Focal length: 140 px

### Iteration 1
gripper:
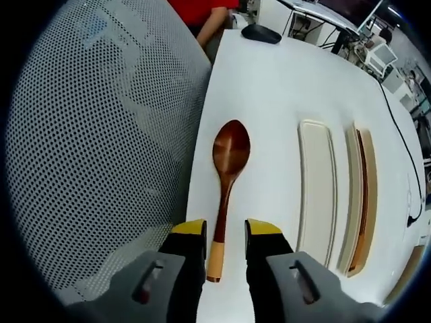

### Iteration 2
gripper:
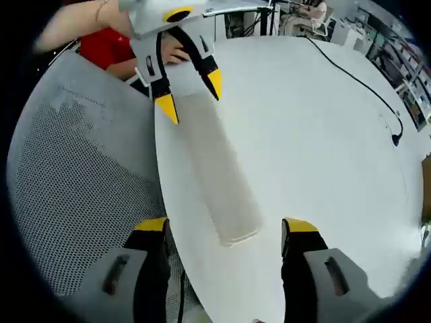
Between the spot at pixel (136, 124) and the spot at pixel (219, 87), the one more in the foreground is the spot at pixel (219, 87).
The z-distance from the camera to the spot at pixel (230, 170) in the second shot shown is 21.1 centimetres.
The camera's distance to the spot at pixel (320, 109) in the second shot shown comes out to 23.2 centimetres.
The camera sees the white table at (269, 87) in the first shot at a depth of 19.6 centimetres.
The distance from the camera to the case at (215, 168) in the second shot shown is 21.6 centimetres.
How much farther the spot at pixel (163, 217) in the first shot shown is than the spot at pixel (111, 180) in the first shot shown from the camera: 5.2 centimetres.
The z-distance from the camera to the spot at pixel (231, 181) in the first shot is 15.0 centimetres.
